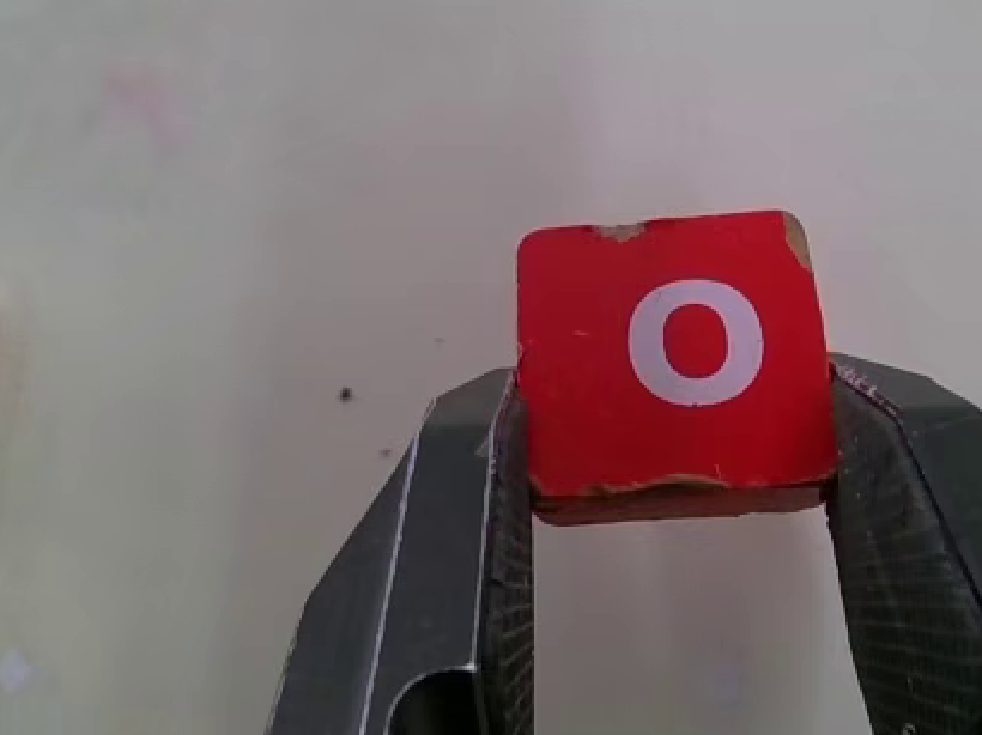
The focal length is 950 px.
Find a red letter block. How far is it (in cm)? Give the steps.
Position in the image: (669, 333)
Edges: (521, 381), (824, 356)
Size in the image = √((824 - 521)² + (381 - 356)²) = 304 px
Real size ≈ 3.1 cm
Depth = focal length · real size / size in the image = 950 · 3.1 / 304 = 9.7 cm
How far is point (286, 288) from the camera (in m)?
0.143
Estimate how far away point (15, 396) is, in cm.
14.2
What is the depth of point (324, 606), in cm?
6.7
